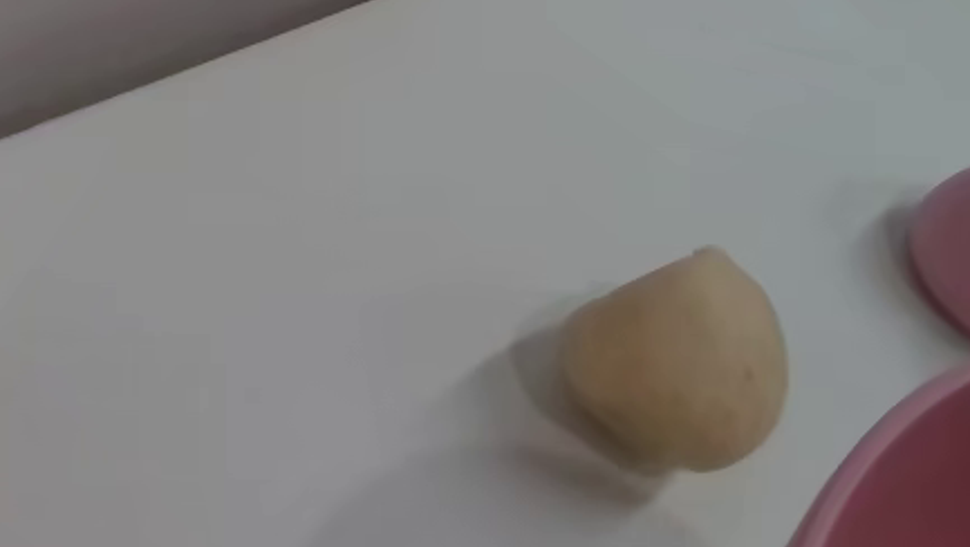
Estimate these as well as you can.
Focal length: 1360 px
Q1. Which half of the photo, right or left, would you crop off to get rid of the beige ball located at (x=675, y=359)?
A1. right

Q2. If the beige ball located at (x=675, y=359) must end up exactly halfway across the photo, which way does it travel, right or left?
A2. left

